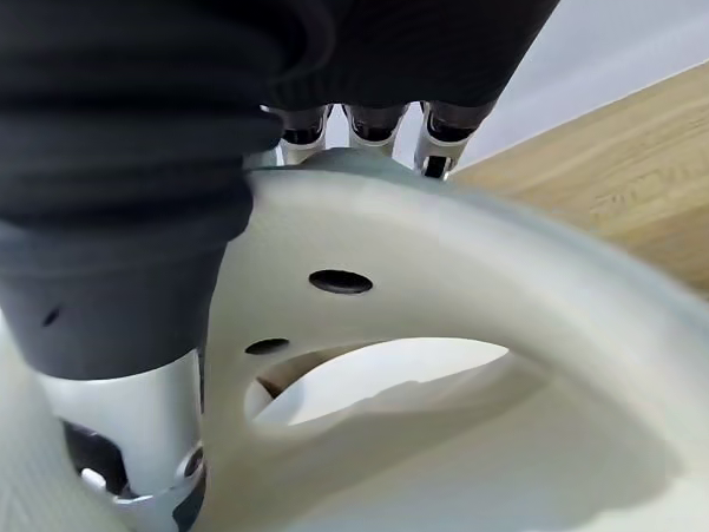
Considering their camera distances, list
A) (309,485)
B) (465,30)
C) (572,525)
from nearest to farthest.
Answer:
(465,30) < (572,525) < (309,485)

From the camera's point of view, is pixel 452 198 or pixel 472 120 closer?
pixel 452 198

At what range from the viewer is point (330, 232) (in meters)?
0.084

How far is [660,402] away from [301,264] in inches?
3.22

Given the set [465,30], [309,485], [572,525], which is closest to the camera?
[465,30]

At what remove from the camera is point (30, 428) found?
77 mm

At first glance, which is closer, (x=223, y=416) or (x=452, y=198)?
(x=452, y=198)

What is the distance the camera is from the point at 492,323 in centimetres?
9.0

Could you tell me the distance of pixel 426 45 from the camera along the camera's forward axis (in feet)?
0.223

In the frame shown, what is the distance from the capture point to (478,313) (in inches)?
3.55

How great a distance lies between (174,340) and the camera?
0.212ft

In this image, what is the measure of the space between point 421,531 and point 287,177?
104mm

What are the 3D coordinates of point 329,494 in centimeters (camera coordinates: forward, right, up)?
(12.0, -0.8, -7.6)

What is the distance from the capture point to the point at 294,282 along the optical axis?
0.101 metres

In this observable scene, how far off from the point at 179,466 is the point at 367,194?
0.226 ft

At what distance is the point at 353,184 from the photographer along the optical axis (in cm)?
7.8

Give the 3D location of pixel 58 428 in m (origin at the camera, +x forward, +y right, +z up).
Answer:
(0.079, -0.066, -0.036)

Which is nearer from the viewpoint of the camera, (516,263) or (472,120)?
(516,263)

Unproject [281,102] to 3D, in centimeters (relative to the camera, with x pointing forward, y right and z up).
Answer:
(7.9, -1.5, 3.4)

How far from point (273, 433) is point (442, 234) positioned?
4.67 inches

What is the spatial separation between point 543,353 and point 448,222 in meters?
0.040

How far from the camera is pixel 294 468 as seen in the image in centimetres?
13.3

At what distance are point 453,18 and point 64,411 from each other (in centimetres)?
9.4
